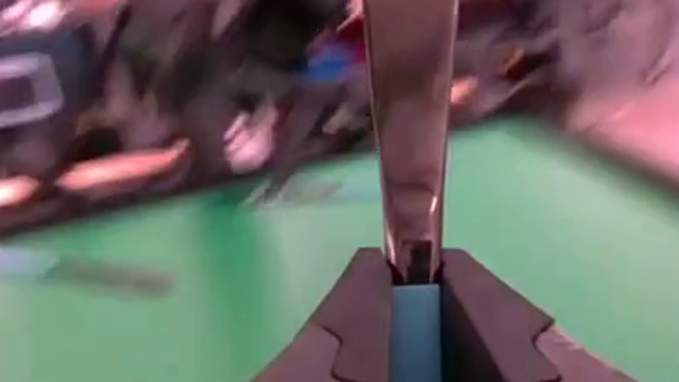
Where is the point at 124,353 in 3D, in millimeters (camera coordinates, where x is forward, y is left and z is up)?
(402, 144, -109)

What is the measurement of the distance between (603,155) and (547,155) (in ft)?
0.180

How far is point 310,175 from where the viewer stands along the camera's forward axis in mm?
646

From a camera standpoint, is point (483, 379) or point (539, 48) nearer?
point (483, 379)

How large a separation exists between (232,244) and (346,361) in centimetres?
47.1

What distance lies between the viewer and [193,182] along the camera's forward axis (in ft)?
2.113

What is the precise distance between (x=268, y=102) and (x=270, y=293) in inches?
5.66

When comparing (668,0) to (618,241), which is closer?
(618,241)

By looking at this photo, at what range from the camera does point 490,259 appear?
441 millimetres

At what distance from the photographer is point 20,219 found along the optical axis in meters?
0.616

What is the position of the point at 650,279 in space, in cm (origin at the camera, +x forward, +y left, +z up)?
(38.9, -20.7, -5.9)

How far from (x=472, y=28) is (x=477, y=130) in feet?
10.668

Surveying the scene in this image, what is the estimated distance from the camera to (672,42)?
11.878 feet

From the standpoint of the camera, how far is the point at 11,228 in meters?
0.608

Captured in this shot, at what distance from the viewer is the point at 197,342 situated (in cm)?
40.2

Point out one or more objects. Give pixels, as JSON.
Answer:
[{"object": "light blue handle", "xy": [414, 335]}]

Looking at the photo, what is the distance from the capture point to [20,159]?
597 mm

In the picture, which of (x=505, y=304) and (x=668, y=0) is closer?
(x=505, y=304)
